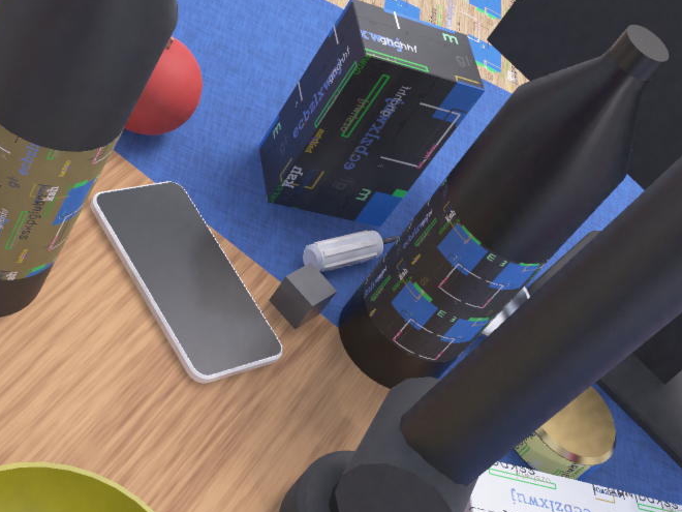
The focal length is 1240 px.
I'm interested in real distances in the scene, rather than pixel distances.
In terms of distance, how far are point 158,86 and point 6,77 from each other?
0.253 meters

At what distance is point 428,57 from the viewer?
88.5 centimetres

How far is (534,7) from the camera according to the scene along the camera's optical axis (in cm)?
99.6

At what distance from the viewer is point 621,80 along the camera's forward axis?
28.37 inches

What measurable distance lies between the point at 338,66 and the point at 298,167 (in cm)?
8.6

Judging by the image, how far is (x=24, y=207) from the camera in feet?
2.275

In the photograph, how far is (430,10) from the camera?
250.2 cm

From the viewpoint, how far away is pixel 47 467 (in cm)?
66.0

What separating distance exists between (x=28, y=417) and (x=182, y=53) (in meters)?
0.302

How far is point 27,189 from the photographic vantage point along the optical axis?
2.242 ft

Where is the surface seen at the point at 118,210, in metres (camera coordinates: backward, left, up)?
(-0.863, 0.154, 0.031)

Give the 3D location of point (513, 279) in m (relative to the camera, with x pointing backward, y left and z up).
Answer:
(-0.808, -0.113, -0.016)

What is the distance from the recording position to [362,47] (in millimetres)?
856

